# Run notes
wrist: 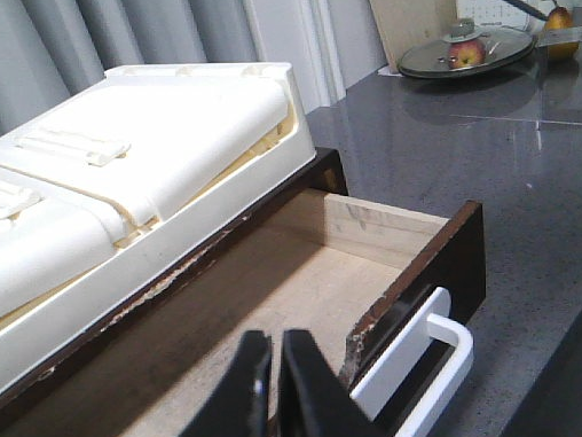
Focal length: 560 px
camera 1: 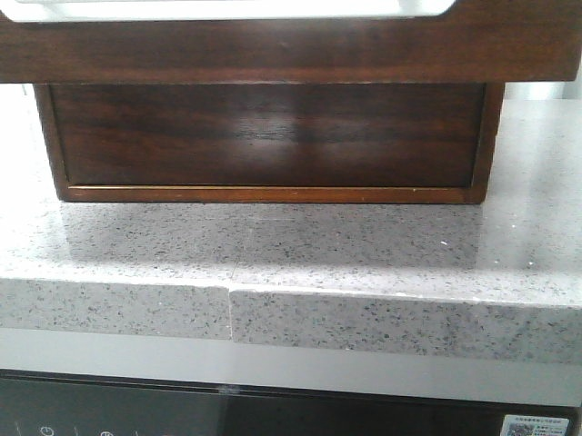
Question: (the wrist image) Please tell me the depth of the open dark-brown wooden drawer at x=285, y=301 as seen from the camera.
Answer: 0.423 metres.

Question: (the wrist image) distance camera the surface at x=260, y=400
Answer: 0.086 metres.

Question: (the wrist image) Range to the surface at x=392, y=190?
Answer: 0.768 metres.

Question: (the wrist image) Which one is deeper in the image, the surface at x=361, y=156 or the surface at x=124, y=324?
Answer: The surface at x=361, y=156.

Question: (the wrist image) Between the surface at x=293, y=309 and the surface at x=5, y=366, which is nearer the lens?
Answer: The surface at x=5, y=366.

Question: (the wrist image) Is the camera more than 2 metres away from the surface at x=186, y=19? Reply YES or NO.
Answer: NO.

